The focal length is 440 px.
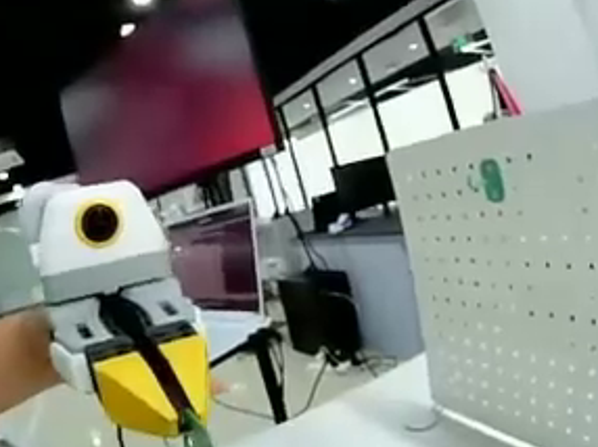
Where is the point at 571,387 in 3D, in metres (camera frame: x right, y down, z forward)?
(0.287, 0.155, 0.367)

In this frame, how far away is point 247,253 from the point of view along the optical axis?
863mm

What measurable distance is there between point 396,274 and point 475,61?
222.8cm

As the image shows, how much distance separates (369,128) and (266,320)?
4268mm

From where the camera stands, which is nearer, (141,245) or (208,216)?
(141,245)

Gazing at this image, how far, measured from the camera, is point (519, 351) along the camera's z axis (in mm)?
429

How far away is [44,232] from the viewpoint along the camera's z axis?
0.704 feet

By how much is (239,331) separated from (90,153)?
564mm

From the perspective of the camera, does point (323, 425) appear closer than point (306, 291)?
Yes

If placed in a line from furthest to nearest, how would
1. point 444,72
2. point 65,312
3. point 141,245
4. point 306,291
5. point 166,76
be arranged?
point 444,72, point 306,291, point 166,76, point 141,245, point 65,312

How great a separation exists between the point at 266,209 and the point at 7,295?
3398mm

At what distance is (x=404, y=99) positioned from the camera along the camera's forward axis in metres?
4.346

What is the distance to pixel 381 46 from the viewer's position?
4399mm

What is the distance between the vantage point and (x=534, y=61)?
90.41 inches

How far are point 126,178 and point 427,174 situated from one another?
668 millimetres

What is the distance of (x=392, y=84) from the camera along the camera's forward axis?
4.435 m

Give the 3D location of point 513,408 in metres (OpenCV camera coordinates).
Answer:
(0.262, 0.206, 0.445)

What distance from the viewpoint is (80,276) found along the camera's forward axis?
0.734 feet

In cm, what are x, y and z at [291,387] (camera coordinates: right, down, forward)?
(-2.2, 96.8, 250.1)

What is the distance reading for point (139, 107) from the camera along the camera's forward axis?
84.8cm

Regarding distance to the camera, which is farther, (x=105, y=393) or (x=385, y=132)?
(x=385, y=132)

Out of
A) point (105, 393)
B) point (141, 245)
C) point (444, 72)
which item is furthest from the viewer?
point (444, 72)

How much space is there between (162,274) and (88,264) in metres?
0.045
